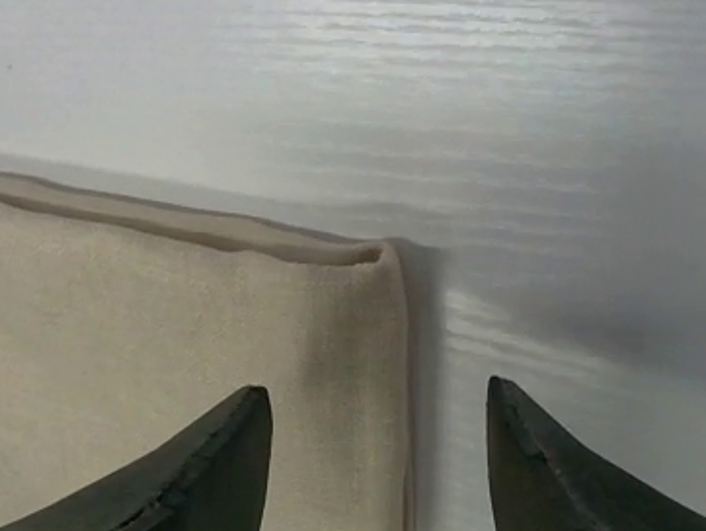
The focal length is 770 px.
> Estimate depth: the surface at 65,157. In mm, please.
227 mm
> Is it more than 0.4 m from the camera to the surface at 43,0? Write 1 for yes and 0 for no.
0
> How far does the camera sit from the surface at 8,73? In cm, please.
22.9 cm
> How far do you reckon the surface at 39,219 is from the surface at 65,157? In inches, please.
0.8 in
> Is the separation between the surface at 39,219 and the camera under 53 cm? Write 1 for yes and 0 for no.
1
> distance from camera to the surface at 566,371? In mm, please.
166 mm
